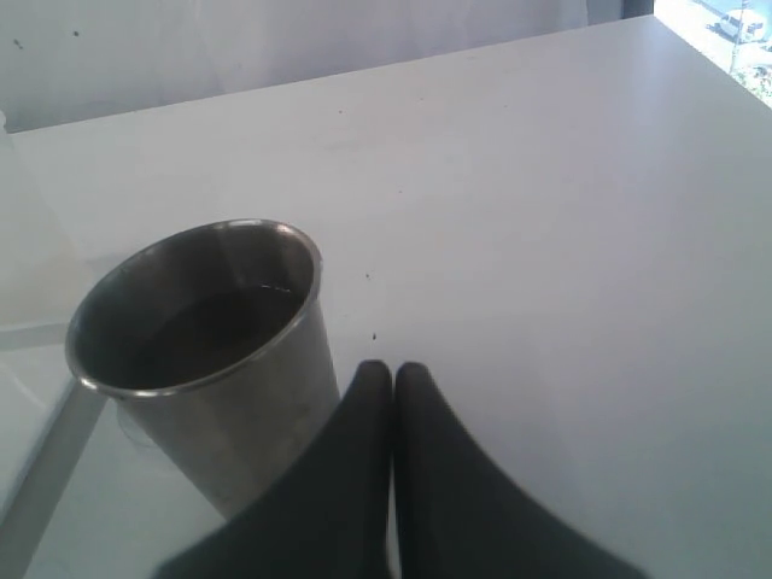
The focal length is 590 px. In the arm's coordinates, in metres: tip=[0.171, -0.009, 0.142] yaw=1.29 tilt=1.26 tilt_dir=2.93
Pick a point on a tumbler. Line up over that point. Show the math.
Tumbler: pixel (211, 355)
Spot straight below the gripper: below the image
Error right in the image ≈ -0.089 m
Error up in the image ≈ 0.098 m
Image right, in the arm's axes = (cos(yaw), sin(yaw)) = (cos(1.29), sin(1.29)) = (0.277, 0.961)
Image up, in the arm's axes = (-sin(yaw), cos(yaw)) = (-0.961, 0.277)
Move = error right * image right + error up * image up = -0.089 * (0.277, 0.961) + 0.098 * (-0.961, 0.277) = (-0.119, -0.058) m
Goal = tip + move = (0.171, -0.009) + (-0.119, -0.058) = (0.052, -0.067) m
Length of the move = sqrt((-0.119)^2 + (-0.058)^2) = 0.132 m
Lined up before the move (within 0.02 m)? 0.132 >= 0.02, so no
